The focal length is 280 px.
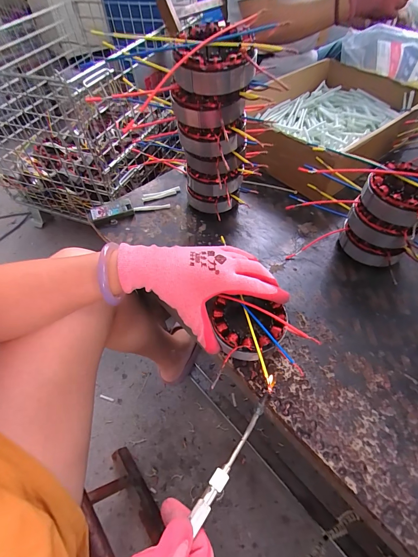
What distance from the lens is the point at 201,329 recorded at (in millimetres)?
311

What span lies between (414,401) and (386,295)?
0.134 m

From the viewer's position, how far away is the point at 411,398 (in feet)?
0.988

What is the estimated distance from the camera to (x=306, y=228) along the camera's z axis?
1.476 feet

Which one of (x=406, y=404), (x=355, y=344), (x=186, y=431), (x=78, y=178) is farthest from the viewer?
(x=78, y=178)

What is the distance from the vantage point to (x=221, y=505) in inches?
26.90

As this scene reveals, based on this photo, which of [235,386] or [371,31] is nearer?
[371,31]

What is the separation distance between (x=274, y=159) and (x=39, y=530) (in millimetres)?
548

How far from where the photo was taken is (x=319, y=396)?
0.304 metres

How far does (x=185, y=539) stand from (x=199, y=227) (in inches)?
14.44

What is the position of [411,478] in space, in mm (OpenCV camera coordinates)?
(185, 183, 260)

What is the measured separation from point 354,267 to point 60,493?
0.471 metres

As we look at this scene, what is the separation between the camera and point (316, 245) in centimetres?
42.4

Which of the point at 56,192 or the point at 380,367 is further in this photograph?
the point at 56,192

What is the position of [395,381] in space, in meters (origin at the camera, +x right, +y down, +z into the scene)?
(0.205, 0.113, 0.312)

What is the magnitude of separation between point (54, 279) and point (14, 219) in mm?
1334

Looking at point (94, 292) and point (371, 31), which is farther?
point (371, 31)

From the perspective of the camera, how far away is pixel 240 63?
27.6cm

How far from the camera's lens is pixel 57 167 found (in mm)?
1005

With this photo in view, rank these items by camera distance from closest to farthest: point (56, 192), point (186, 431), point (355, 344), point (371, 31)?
1. point (355, 344)
2. point (371, 31)
3. point (186, 431)
4. point (56, 192)

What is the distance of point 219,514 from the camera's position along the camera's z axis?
2.216 ft

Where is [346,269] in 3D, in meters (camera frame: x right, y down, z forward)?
(0.195, -0.013, 0.405)

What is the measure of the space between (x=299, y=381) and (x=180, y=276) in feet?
0.574
